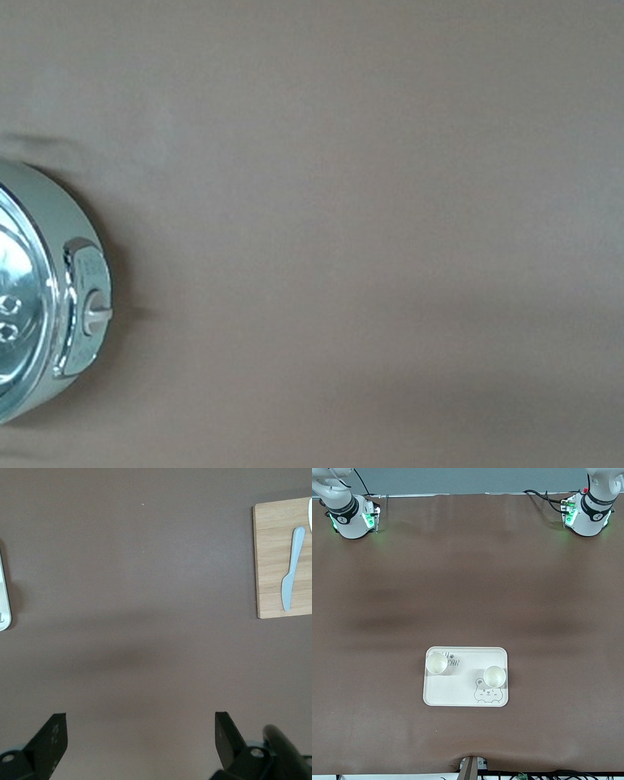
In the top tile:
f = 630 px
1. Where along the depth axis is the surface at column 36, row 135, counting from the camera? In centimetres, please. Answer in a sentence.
The distance between the lens and the surface at column 36, row 135 is 61.8 centimetres.
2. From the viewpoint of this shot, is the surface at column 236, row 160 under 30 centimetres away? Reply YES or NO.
NO
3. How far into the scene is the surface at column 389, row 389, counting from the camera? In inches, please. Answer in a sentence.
The camera is separated from the surface at column 389, row 389 by 24.3 inches.
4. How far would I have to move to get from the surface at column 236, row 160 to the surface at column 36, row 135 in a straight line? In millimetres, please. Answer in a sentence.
The actual distance between the surface at column 236, row 160 and the surface at column 36, row 135 is close to 197 millimetres.
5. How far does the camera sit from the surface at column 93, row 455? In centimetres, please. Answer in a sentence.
From the lens, the surface at column 93, row 455 is about 62.1 centimetres away.
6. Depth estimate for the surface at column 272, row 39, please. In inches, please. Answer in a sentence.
The distance from the camera to the surface at column 272, row 39 is 24.2 inches.
